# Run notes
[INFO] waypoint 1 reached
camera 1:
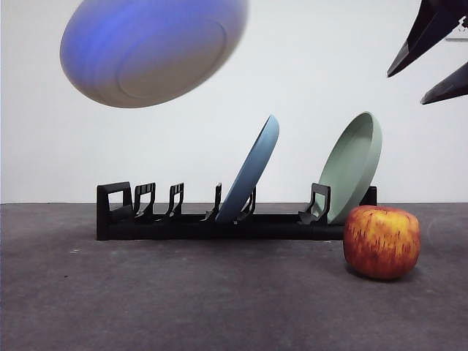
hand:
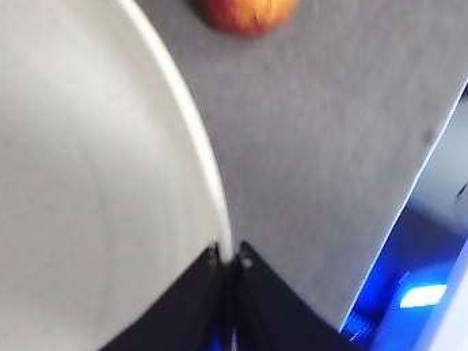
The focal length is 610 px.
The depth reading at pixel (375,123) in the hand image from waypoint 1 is 42.0 centimeters.
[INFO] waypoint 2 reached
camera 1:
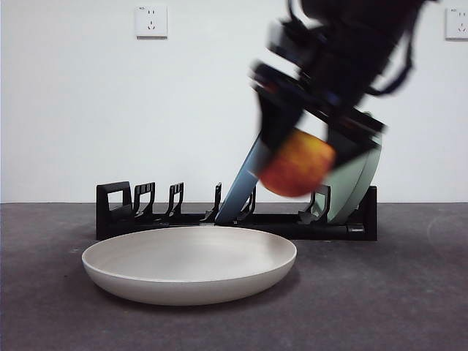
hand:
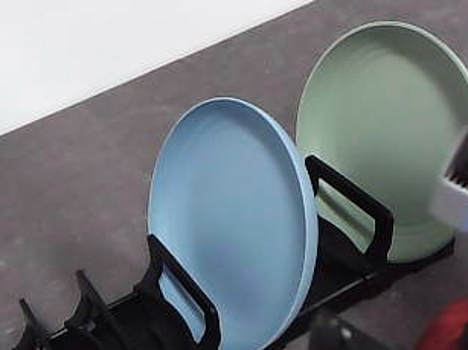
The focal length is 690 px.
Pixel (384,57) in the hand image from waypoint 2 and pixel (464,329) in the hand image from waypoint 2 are 26.7 centimeters apart.
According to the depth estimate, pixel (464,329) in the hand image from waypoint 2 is 42.7 centimeters from the camera.
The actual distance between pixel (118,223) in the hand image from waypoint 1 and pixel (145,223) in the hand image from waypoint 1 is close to 0.8 centimeters.
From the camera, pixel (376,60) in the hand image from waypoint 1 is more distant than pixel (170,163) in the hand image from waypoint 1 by 27.7 centimeters.
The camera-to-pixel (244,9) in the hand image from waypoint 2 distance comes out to 98.9 centimeters.
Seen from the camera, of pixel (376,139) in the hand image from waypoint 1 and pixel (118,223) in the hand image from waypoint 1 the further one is pixel (376,139) in the hand image from waypoint 1.
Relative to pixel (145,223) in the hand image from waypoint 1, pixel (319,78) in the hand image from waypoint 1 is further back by 26.3 centimeters.
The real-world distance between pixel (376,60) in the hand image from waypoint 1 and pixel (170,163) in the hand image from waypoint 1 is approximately 31.0 centimeters.
